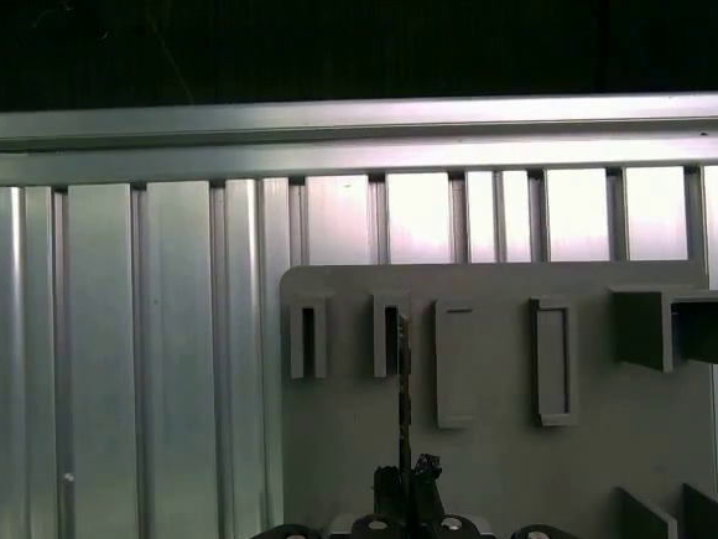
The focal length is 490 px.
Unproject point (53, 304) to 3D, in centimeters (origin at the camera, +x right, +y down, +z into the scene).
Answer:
(-15.0, 1.7, 24.3)

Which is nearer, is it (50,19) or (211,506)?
(211,506)

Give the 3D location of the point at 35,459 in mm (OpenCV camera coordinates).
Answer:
(-159, 93, 240)

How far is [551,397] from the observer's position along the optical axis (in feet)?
0.724

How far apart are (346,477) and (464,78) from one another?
1.002 metres

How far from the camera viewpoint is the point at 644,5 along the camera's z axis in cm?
107.6

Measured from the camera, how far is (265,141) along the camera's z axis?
247 mm

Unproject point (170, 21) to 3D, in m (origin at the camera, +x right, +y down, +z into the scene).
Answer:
(-0.406, -0.533, 1.069)

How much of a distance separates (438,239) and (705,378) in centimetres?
14.6

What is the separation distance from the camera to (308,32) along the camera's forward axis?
41.93 inches

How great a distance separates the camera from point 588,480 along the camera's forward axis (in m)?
0.229

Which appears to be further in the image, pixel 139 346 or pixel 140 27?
pixel 140 27

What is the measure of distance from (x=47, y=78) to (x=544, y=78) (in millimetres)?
1072

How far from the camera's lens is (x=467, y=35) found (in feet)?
3.491

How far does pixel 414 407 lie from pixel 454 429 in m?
0.022

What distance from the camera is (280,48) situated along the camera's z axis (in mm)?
1064

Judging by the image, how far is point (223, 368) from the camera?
0.240 m

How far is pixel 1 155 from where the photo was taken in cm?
24.7

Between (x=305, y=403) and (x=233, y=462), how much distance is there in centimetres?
4.7

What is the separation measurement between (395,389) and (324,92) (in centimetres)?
94.0
